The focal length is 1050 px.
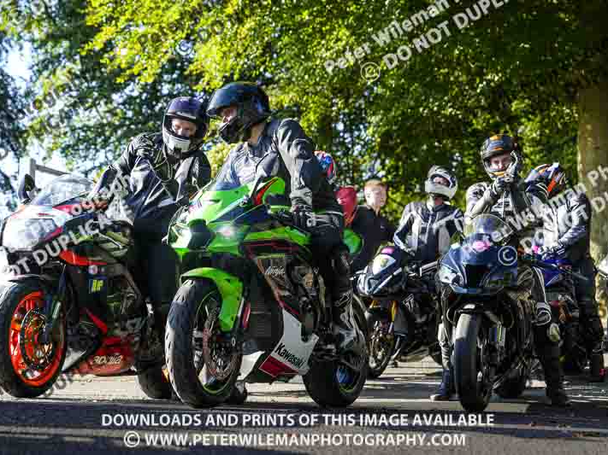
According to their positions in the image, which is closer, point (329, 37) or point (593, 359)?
point (593, 359)

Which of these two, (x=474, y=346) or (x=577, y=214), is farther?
(x=577, y=214)

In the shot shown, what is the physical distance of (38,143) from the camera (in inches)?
1125

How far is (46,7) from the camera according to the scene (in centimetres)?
2515

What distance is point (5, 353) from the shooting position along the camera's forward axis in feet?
21.1

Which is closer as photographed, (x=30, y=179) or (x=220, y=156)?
(x=30, y=179)

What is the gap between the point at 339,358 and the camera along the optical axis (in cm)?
706

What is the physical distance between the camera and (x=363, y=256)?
11871 millimetres

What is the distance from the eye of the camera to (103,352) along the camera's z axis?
7.10m

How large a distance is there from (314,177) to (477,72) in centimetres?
1284

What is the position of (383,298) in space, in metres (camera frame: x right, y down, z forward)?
(0.79, 0.71, 10.43)

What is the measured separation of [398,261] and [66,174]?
157 inches

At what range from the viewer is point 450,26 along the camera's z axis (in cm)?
1643

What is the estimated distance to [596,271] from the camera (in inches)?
437

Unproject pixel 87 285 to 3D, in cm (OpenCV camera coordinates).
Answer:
(-147, 39, 708)

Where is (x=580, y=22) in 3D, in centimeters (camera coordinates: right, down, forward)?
(439, -326, 1663)

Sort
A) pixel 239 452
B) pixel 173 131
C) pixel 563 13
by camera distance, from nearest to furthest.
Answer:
pixel 239 452 → pixel 173 131 → pixel 563 13

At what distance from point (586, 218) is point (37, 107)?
59.7 ft

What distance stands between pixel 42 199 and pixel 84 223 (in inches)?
14.8

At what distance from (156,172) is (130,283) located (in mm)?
1013

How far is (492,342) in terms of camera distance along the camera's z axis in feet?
22.7

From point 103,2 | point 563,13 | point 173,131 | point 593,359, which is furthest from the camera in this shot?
point 103,2

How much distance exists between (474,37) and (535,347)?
29.6 ft
